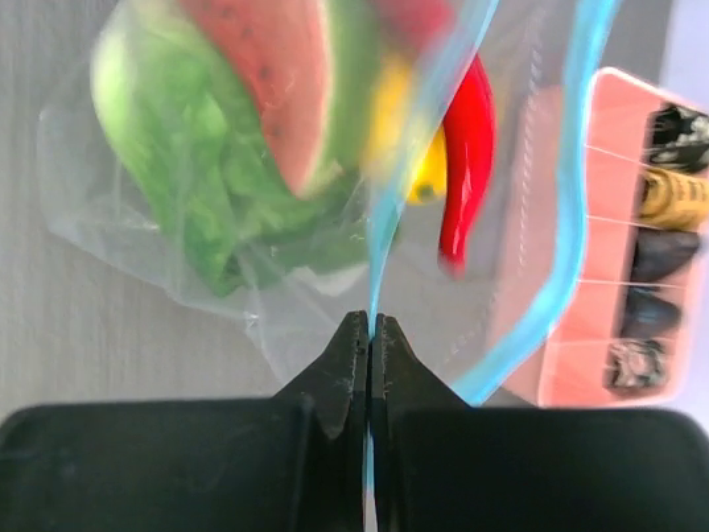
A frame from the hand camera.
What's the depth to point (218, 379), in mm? 371
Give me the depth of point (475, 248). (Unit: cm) 48.2
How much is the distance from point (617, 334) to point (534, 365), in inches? 5.1
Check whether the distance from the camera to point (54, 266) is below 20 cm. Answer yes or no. No
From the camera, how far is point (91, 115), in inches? 12.0
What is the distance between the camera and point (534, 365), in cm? 43.7
